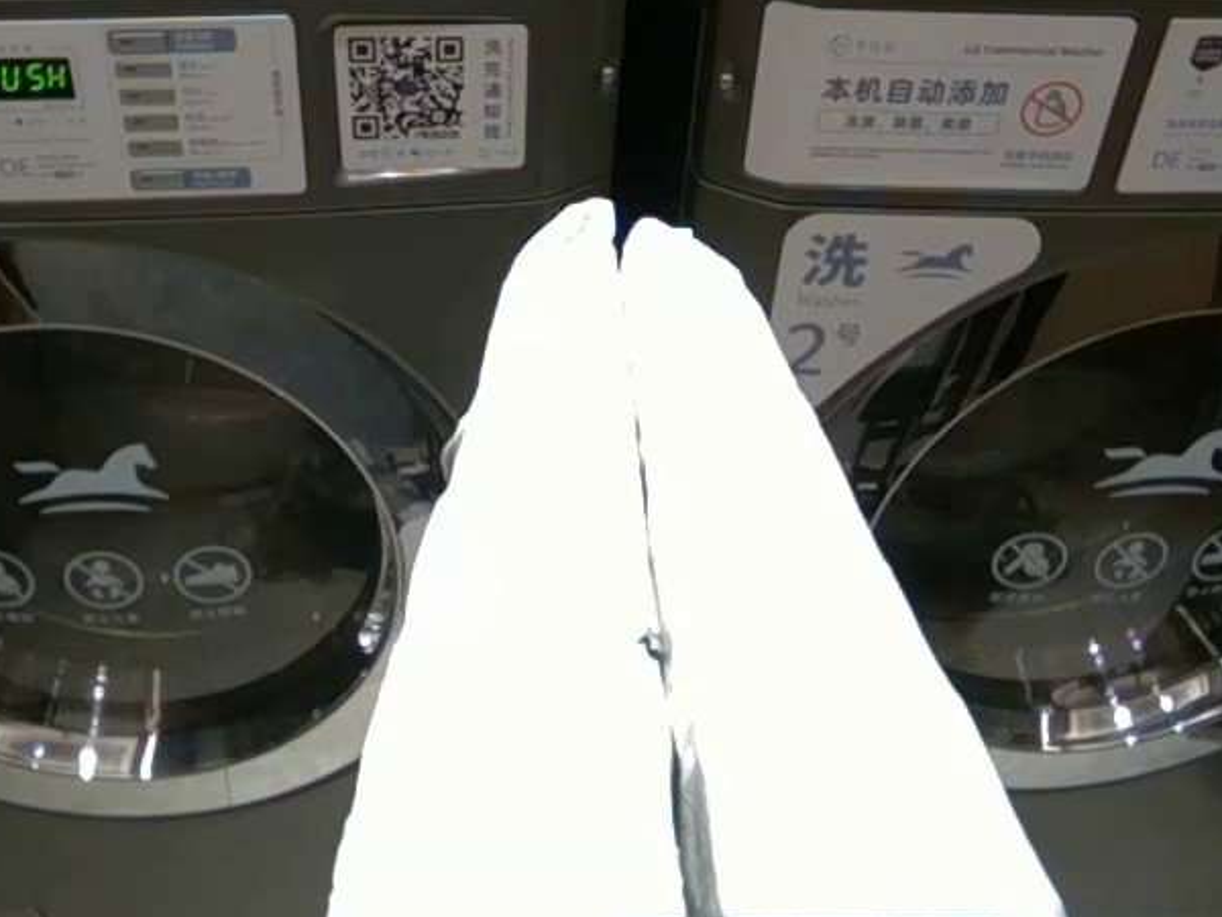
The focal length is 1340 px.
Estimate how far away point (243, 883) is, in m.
1.166
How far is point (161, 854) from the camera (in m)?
1.132
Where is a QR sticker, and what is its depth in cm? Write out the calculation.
Pixel: (426, 76)
Opposite edges: (339, 101), (522, 101)
Size in the image = 522 - 339 = 183 px
Physical size ≈ 9.8 cm
Depth = focal length · physical size / size in the image = 1340 · 9.8 / 183 = 71.8 cm
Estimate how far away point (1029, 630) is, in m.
1.011
